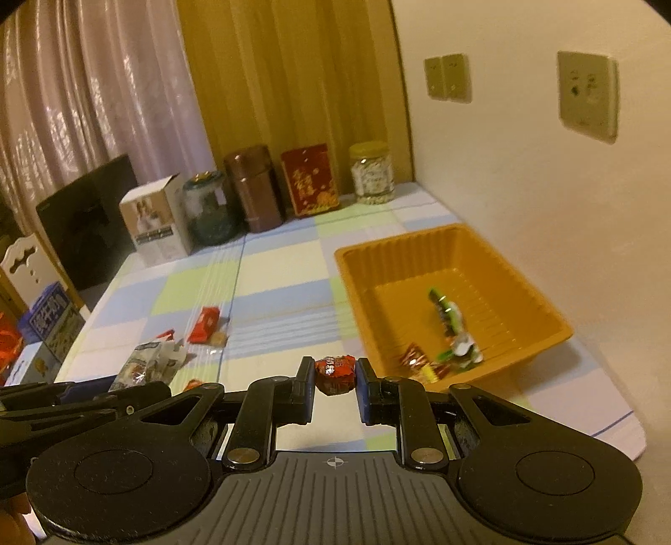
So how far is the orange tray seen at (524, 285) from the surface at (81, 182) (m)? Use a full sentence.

Taking depth into account, the orange tray seen at (524, 285) and the surface at (81, 182) are 1.102 m apart.

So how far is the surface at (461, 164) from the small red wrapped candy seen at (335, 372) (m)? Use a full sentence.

Taking depth into account, the surface at (461, 164) and the small red wrapped candy seen at (335, 372) are 0.546 m apart.

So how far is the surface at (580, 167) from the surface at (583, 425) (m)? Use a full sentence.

Taking depth into account, the surface at (580, 167) and the surface at (583, 425) are 0.276 m apart.

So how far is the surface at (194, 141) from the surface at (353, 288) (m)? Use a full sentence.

Taking depth into account, the surface at (194, 141) and the surface at (353, 288) are 1.424 m apart.

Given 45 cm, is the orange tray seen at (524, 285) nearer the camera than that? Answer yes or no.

yes

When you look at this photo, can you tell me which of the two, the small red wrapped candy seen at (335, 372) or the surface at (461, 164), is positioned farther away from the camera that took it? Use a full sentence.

In this photo, of the small red wrapped candy seen at (335, 372) and the surface at (461, 164), the more distant one is the surface at (461, 164).

